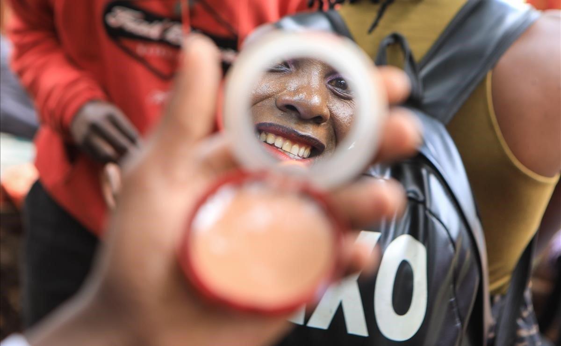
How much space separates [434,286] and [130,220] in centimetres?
30

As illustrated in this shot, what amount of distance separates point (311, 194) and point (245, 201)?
0.04 metres

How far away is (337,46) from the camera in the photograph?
1.26 feet

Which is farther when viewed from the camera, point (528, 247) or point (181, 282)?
point (528, 247)

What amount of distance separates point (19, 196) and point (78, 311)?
3.19ft

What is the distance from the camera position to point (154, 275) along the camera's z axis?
0.32 meters

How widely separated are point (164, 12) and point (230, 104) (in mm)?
454

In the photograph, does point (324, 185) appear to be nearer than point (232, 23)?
Yes

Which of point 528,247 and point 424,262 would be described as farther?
point 528,247

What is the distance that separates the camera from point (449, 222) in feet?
1.64

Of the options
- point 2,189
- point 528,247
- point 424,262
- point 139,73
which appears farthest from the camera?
point 2,189

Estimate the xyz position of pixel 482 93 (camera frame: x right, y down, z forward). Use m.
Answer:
(0.21, -0.08, 0.56)

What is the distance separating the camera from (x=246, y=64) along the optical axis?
0.38m

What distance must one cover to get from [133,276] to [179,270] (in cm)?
3

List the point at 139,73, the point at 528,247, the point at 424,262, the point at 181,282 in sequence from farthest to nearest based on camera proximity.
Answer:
1. the point at 139,73
2. the point at 528,247
3. the point at 424,262
4. the point at 181,282

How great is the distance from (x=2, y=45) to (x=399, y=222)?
5.70 ft

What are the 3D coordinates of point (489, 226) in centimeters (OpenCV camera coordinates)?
(23, 6, 60)

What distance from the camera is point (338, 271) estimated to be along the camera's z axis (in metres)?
0.34

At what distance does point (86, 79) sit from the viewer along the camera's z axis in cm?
81

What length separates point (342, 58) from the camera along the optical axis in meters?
0.38

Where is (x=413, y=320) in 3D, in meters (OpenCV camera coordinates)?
(0.12, 0.14, 0.50)

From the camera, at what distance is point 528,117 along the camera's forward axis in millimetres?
551

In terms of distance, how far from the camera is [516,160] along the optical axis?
0.56 m
